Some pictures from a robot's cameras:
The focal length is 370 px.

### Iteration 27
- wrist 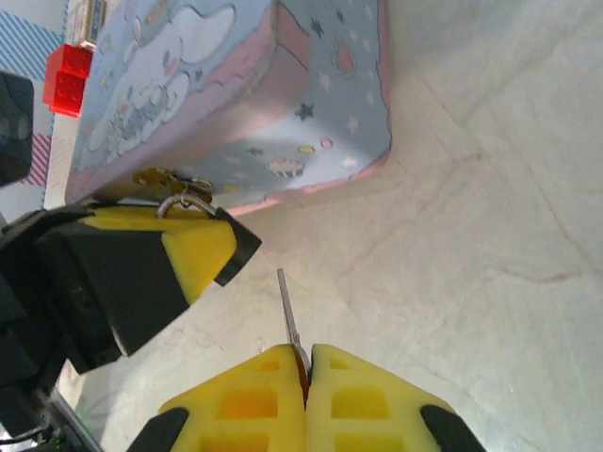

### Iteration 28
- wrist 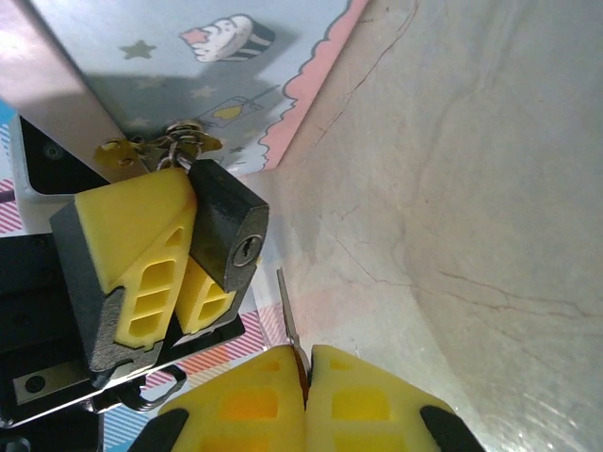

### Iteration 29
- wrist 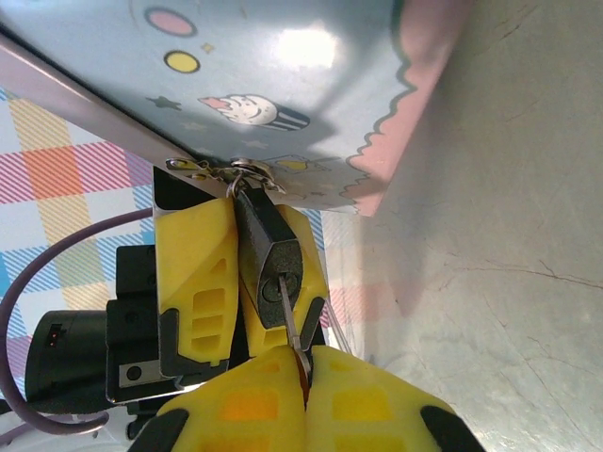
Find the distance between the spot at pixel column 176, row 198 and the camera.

190 mm.

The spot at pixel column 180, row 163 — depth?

Close to 108 mm.

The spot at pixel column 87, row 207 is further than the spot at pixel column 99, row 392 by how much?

Close to 472 mm.

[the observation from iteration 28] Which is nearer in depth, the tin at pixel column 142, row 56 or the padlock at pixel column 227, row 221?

That's the tin.

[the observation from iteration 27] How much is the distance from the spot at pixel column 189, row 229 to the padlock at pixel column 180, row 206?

Somewhere around 32 mm.

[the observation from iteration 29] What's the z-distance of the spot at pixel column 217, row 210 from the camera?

Somewhere near 116 mm.

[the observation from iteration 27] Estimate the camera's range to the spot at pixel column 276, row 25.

The spot at pixel column 276, row 25 sits about 108 mm away.

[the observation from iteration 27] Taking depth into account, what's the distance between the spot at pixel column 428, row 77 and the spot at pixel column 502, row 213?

Close to 70 mm.

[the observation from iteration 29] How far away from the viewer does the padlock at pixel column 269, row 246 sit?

Around 97 mm.

